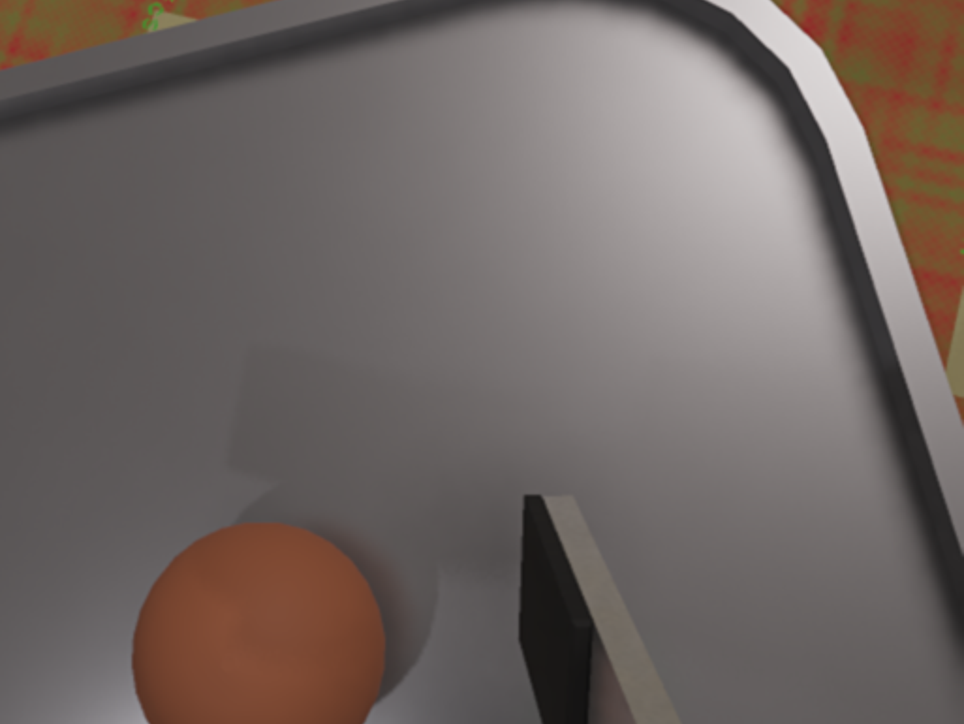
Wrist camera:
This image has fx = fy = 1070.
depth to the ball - 16.3 cm.
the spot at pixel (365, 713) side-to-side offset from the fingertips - Right: 1.6 cm.
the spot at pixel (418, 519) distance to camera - 20.6 cm.
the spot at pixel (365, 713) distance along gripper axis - 2.8 cm.
